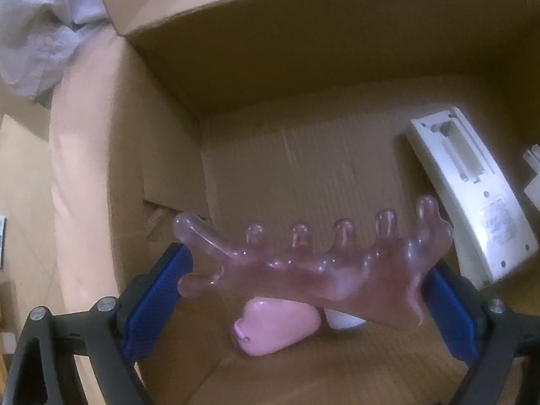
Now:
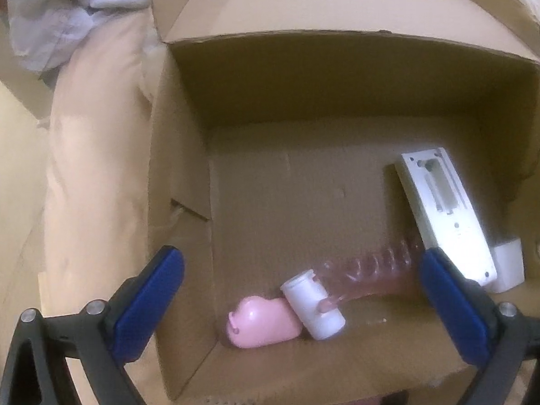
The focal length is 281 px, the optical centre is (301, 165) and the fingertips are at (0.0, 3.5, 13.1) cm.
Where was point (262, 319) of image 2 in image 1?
[272, 323]
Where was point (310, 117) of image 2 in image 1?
[306, 92]
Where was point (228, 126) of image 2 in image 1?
[218, 114]
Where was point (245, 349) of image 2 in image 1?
[257, 357]
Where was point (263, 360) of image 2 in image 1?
[273, 370]
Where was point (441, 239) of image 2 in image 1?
[469, 212]
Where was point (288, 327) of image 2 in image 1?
[301, 331]
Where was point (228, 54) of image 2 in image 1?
[190, 33]
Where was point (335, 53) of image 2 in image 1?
[313, 11]
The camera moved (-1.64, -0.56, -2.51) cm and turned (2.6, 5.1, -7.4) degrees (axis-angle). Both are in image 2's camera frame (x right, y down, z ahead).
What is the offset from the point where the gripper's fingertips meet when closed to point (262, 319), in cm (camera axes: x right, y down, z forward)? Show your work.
Same point in image 1: (272, 323)
Lens distortion: significant, but it mostly cancels in the depth
Without the rotation = (272, 323) rotated by (-2.6, -5.1, 7.4) degrees = (223, 336)
Disparity in x = 223 - 262 = -39 px
Pixels from centre = 223 - 301 = -78 px
Depth = (focal length * move right - pixels from centre * move ahead) / disparity = (281 * (-1.64) - (-78) * (-2.51)) / (-39) = (-460.84 - 195.78) / (-39) = -656.62 / (-39) = 16.8 cm
Right of the camera ~ -2.7 cm
Down from the camera ~ 10.4 cm
Offset = (right, down, depth) - fingertips = (-2.7, 10.4, 16.8) - (0.0, 3.5, 13.1) = (-2.7, 6.9, 3.7) cm
Is that point where the fingertips would close? no
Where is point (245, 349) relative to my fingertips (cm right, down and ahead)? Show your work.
Same point in image 1: (257, 357)
Lens distortion: significant, but it mostly cancels in the depth
Without the rotation = (257, 357) rotated by (-2.6, -5.1, 7.4) degrees = (202, 372)
Disparity in x = 202 - 245 = -43 px
Pixels from centre = 202 - 301 = -99 px
Depth = (focal length * move right - pixels from centre * move ahead) / disparity = (281 * (-1.64) - (-99) * (-2.51)) / (-43) = (-460.84 - 248.49) / (-43) = -709.33 / (-43) = 16.5 cm
Right of the camera ~ -4.0 cm
Down from the camera ~ 13.0 cm
Offset = (right, down, depth) - fingertips = (-4.0, 13.0, 16.5) - (0.0, 3.5, 13.1) = (-4.0, 9.5, 3.4) cm
Is that point where the fingertips would close? no
